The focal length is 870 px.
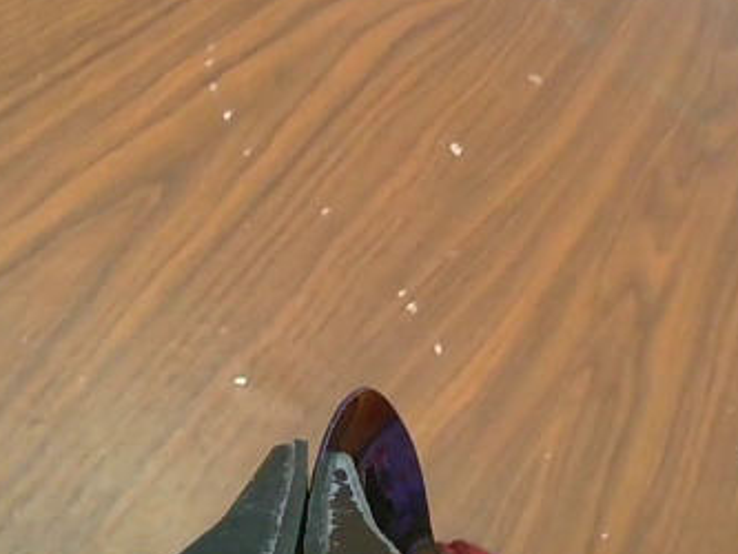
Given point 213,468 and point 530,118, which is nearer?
point 213,468

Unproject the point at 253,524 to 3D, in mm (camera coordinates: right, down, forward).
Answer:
(-14, 31, 105)

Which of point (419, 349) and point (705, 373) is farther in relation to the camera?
point (705, 373)

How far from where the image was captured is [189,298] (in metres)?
0.302

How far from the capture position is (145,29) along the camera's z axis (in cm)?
35.4

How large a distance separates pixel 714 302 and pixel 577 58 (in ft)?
0.512

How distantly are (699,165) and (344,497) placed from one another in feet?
1.428

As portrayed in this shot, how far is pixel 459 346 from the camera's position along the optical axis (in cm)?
34.7

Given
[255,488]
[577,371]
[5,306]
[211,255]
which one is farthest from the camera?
[577,371]

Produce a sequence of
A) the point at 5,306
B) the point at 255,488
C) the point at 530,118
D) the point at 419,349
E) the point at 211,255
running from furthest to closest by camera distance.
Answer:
the point at 530,118
the point at 419,349
the point at 211,255
the point at 5,306
the point at 255,488

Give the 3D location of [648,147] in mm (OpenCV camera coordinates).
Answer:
(153, -71, 480)

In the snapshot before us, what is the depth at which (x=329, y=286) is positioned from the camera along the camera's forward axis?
33.2cm

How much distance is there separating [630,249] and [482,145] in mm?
91

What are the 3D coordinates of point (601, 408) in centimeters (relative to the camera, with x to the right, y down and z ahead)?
(9.9, 5.7, 36.7)

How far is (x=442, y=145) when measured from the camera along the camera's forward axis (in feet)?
1.322

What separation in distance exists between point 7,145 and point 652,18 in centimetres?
41.3

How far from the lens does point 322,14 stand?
1.343 feet

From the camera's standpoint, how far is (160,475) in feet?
0.872

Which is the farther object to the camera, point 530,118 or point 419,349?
point 530,118

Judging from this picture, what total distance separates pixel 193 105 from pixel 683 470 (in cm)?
25.8

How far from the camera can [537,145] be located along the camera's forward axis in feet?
1.429

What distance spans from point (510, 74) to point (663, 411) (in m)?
0.188

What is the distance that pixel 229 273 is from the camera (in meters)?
0.315
